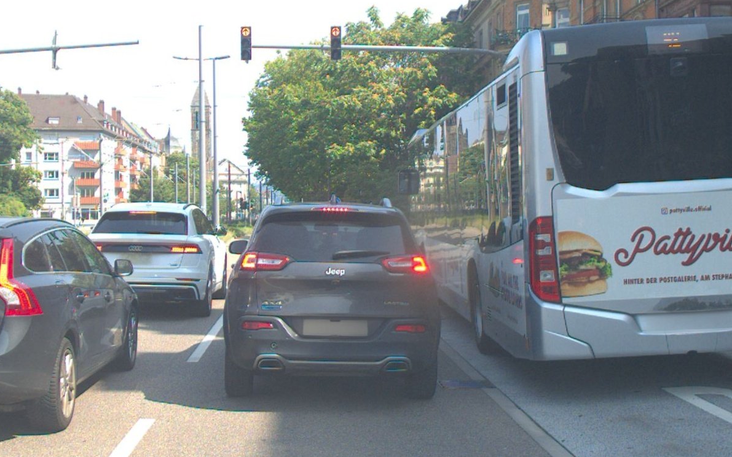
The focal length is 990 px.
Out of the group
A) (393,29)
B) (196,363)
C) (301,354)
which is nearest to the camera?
(301,354)

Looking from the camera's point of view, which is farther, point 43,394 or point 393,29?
point 393,29

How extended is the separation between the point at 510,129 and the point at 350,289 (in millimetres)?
1845

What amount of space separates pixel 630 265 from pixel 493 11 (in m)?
61.9

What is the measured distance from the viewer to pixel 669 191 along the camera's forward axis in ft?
26.9

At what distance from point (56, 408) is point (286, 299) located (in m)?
1.95

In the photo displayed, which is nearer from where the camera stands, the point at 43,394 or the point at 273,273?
the point at 43,394

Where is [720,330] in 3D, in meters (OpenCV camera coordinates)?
(2.87, 0.79, 8.22)

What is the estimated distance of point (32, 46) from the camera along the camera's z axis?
24167mm

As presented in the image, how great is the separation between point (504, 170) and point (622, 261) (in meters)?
1.73

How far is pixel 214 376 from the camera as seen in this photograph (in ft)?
31.0

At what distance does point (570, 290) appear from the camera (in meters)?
8.21

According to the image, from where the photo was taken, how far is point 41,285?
663 centimetres

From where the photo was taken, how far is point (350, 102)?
63238 mm

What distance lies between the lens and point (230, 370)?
9872mm

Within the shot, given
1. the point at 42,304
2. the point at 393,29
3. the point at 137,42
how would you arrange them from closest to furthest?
1. the point at 42,304
2. the point at 137,42
3. the point at 393,29

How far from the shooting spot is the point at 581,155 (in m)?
8.16

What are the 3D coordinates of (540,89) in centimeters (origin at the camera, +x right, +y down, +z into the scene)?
(141, -107, 810)

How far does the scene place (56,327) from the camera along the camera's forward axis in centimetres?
664

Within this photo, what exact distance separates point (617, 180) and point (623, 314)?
104 centimetres

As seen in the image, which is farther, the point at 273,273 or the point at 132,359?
the point at 132,359

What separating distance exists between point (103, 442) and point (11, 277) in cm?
124

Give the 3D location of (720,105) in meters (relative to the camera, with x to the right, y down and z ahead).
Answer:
(2.87, -0.95, 8.17)
